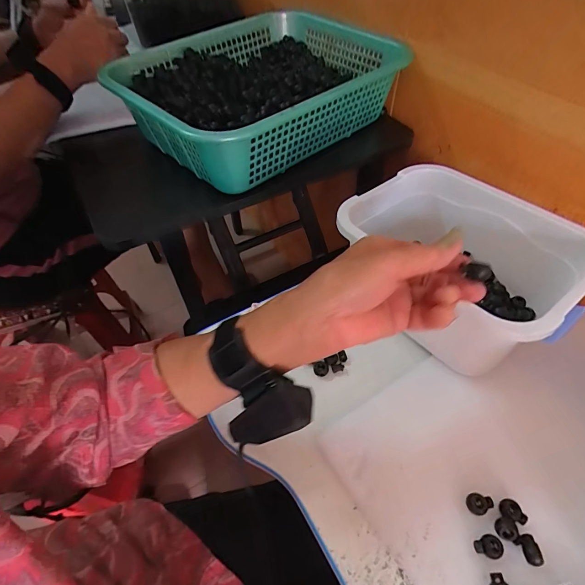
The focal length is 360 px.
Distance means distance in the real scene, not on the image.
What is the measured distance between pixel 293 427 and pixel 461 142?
492 mm

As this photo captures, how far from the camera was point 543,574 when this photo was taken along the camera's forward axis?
0.955 ft

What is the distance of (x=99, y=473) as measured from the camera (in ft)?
0.940

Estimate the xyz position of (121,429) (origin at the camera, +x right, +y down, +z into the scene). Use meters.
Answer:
(-0.144, 0.116, 0.301)

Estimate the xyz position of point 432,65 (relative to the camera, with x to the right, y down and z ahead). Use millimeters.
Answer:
(199, -322, 514)

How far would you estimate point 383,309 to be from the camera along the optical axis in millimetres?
271

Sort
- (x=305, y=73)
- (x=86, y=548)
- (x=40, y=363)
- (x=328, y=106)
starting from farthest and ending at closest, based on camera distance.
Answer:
(x=305, y=73) → (x=328, y=106) → (x=86, y=548) → (x=40, y=363)

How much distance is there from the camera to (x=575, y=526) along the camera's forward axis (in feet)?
1.027

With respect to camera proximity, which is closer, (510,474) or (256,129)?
(510,474)

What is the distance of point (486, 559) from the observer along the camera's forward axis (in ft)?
0.978

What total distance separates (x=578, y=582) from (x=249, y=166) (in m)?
0.509

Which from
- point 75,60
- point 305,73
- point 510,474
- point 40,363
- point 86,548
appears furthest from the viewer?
point 75,60

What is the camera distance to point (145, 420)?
0.970ft

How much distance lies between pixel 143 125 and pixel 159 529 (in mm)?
526

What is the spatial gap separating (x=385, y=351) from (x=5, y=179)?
0.560m

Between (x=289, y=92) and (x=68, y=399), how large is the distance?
1.587ft

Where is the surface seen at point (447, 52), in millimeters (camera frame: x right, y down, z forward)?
(210, -326, 493)

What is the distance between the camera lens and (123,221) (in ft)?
2.202

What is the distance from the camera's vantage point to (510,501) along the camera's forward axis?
1.056 feet

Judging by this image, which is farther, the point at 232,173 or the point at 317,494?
the point at 232,173

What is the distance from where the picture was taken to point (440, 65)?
507 mm

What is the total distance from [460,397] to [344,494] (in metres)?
0.163

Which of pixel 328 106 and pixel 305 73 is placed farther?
pixel 305 73
